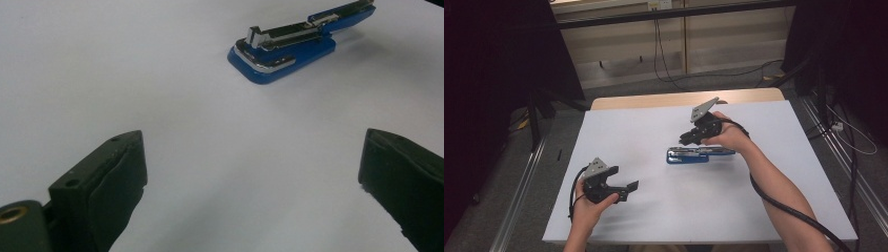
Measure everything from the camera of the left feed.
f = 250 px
Compare the spot at pixel (60, 73) with the spot at pixel (119, 250): which one is closer to the camera?
[A] the spot at pixel (119, 250) [B] the spot at pixel (60, 73)
A
What distance is the chrome magazine @ (282, 37) from the camera at?
[A] 12 cm [B] 24 cm
B
Which is the far one, the spot at pixel (171, 91) or the spot at pixel (305, 46)?
[A] the spot at pixel (171, 91) [B] the spot at pixel (305, 46)
B
Kindly provide the distance between the spot at pixel (228, 98) and the chrome magazine @ (282, 37).
[A] 6 cm [B] 9 cm
B
Tell me whether the spot at pixel (206, 30) is closer to the camera than the spot at pixel (167, 178).
[A] No [B] Yes
A
Estimate depth: the spot at pixel (228, 98).
[A] 22 cm [B] 205 cm [C] 97 cm [D] 46 cm
A
